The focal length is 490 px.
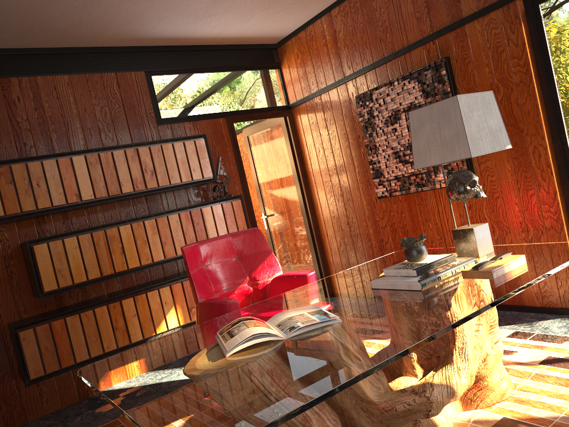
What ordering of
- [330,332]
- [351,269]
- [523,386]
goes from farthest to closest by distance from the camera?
[351,269]
[523,386]
[330,332]

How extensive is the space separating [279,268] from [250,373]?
1.68 m

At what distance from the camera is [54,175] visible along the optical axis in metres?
3.32

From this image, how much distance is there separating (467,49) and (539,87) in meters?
0.53

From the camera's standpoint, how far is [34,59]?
3.61m

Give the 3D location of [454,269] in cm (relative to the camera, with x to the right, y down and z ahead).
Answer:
(70, 23, 202)

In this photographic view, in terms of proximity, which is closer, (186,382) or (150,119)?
(186,382)

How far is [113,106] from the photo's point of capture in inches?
154

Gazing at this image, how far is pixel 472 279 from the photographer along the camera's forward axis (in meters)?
1.91

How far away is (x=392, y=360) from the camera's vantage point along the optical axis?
1.31m

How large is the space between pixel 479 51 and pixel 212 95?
2281 mm

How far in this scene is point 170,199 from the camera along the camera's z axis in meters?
4.09

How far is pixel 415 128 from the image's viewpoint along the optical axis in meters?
2.30

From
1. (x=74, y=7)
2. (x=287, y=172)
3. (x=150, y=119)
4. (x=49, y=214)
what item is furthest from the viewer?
(x=287, y=172)

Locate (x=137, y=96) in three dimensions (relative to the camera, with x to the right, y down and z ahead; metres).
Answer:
(-1.20, -0.95, 4.02)

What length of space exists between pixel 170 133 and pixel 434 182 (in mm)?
2174

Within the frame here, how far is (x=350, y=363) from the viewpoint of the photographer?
4.36ft

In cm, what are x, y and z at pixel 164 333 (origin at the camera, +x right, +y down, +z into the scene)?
(-89, 89, 366)

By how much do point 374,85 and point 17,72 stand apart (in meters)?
2.67

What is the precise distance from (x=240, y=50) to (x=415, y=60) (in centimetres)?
176

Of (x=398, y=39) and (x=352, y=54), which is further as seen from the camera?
(x=352, y=54)

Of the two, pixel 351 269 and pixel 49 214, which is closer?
pixel 351 269

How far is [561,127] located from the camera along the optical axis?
115 inches
